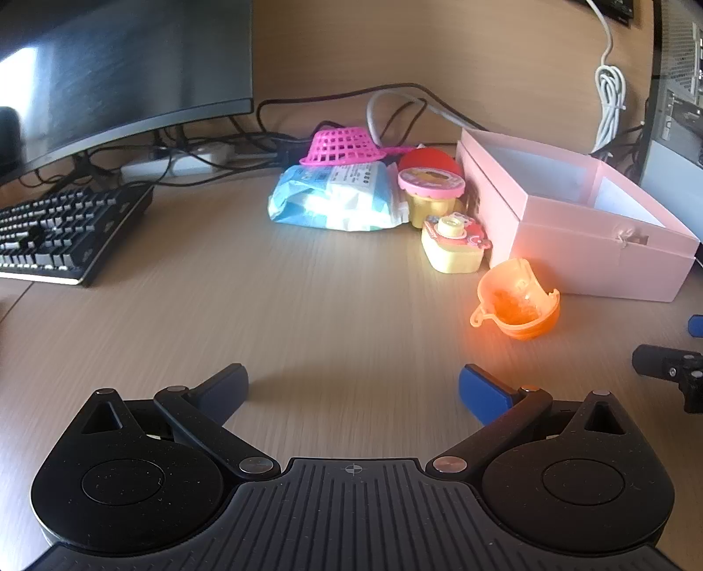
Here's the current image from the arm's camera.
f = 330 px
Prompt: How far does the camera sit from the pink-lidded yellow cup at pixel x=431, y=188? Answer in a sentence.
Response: The pink-lidded yellow cup at pixel x=431, y=188 sits about 243 mm away.

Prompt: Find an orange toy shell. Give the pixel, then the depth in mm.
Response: x=516, y=301, 186 mm

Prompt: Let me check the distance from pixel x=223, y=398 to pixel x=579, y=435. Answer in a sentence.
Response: They're about 115 mm apart.

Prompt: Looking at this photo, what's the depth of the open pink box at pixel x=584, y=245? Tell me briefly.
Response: Around 198 mm.

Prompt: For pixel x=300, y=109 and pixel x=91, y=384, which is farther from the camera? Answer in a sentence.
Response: Pixel x=300, y=109 is farther.

